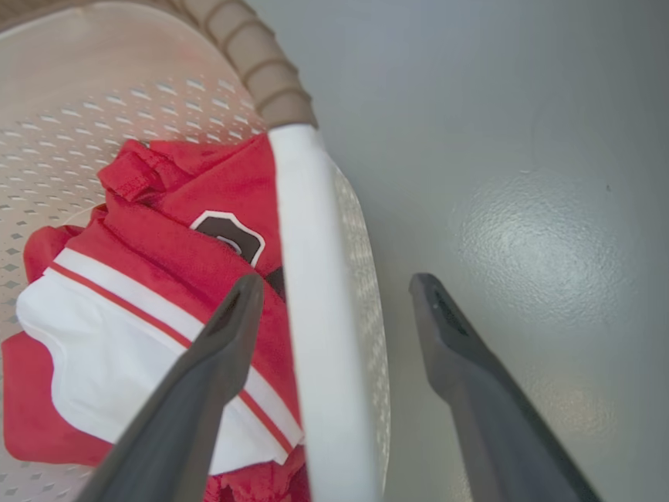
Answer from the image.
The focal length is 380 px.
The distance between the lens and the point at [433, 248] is 198 mm.
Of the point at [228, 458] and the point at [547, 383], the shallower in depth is the point at [228, 458].
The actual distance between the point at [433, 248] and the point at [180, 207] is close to 128 mm.
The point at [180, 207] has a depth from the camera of 176 mm.
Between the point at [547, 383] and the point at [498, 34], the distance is 175 mm.
